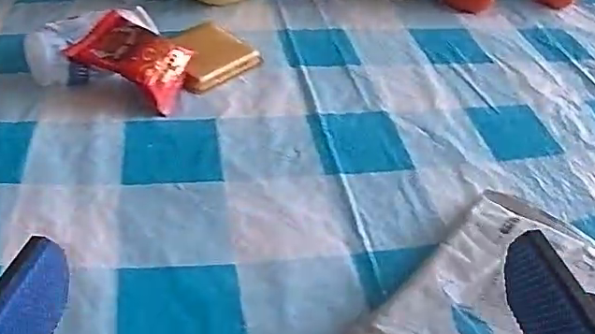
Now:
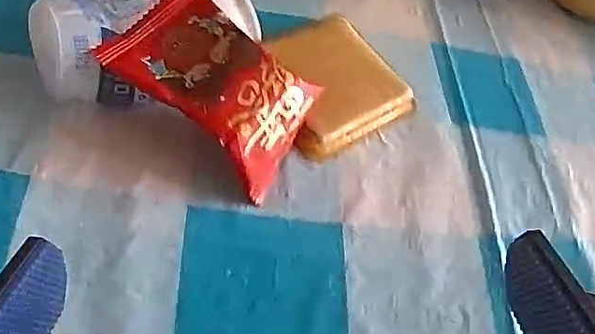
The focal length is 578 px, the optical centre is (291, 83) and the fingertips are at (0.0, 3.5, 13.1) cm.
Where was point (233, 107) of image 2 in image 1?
[141, 62]
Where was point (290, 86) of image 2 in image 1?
[173, 49]
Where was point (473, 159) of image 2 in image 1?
[303, 82]
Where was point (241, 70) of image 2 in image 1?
[144, 44]
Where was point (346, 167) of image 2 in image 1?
[217, 95]
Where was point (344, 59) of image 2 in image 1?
[212, 40]
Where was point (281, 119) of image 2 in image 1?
[170, 66]
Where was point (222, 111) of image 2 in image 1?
[135, 64]
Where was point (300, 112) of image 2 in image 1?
[182, 63]
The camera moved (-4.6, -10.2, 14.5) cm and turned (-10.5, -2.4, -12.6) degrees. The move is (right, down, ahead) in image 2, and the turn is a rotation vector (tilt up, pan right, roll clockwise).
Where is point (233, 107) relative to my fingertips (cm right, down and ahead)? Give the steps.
In image 1: (141, 62)
Lens distortion: small
Corrected for the turn = (141, 62) rotated by (10.5, 2.4, 12.6) degrees = (183, -75)
Shift in y = -75 − 107 = -182 px
Pixels from centre = -75 − 83 = -158 px
Depth = (focal length × move down − pixels from centre × move ahead) / shift = (578 × (-10.2) − (-158) × 14.5) / (-182) = (-5895.6 − (-2291)) / (-182) = -3604.6 / (-182) = 19.8 cm
Right of the camera = (x − centre x) × depth / focal length = (233 − 291) × 19.8 / 578 = -2.0 cm
Down from the camera = (y − centre y) × depth / focal length = (107 − 83) × 19.8 / 578 = 0.8 cm
From the fingertips = (right, down, depth) − fingertips = (-2.0, 0.8, 19.8) − (0.0, 3.5, 13.1) = (-2.0, -2.7, 6.7) cm
Is that point where the fingertips would close? no
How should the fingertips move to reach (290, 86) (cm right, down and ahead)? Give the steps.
In image 1: (173, 49)
Lens distortion: small
Corrected for the turn = (173, 49) rotated by (10.5, 2.4, 12.6) degrees = (217, -81)
Shift in y = -81 − 86 = -167 px
Pixels from centre = -81 − 83 = -164 px
Depth = (focal length × move down − pixels from centre × move ahead) / shift = (578 × (-10.2) − (-164) × 14.5) / (-167) = (-5895.6 − (-2378)) / (-167) = -3517.6 / (-167) = 21.1 cm
Right of the camera = (x − centre x) × depth / focal length = (290 − 291) × 21.1 / 578 = 0.0 cm
Down from the camera = (y − centre y) × depth / focal length = (86 − 83) × 21.1 / 578 = 0.1 cm
From the fingertips = (right, down, depth) − fingertips = (0.0, 0.1, 21.1) − (0.0, 3.5, 13.1) = (0.0, -3.4, 8.0) cm
Is that point where the fingertips would close? no
